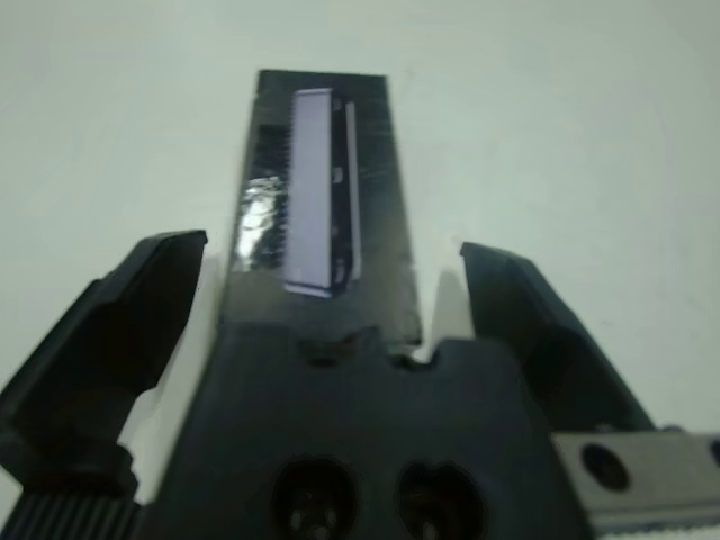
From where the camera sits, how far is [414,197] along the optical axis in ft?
0.49

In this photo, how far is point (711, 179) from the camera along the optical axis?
167 millimetres

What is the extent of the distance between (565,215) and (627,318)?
49mm

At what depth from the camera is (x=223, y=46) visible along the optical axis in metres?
0.19

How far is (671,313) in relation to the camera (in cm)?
12.9

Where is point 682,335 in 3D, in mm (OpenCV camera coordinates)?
(131, 25, 125)

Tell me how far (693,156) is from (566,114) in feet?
0.24

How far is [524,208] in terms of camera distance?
0.15m

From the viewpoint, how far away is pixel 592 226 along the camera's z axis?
0.14 metres

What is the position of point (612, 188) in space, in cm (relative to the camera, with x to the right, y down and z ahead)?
(12.8, -4.0, 15.6)

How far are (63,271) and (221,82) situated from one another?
12.1cm

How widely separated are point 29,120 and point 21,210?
57mm

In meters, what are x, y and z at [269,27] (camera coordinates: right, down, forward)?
(-0.045, -0.148, 0.200)

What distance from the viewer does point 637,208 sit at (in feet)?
0.50

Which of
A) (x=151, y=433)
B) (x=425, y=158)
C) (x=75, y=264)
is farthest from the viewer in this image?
(x=425, y=158)

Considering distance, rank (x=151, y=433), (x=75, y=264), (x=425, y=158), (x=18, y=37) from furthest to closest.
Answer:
(x=18, y=37), (x=425, y=158), (x=75, y=264), (x=151, y=433)

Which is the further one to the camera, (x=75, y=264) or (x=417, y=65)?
(x=417, y=65)

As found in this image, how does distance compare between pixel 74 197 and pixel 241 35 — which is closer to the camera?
pixel 74 197

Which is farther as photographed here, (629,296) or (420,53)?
(420,53)

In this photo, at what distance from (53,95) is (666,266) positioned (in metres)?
0.30

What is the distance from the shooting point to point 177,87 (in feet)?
0.57

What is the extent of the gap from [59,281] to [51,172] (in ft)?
0.19

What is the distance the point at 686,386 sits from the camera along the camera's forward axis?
116 mm
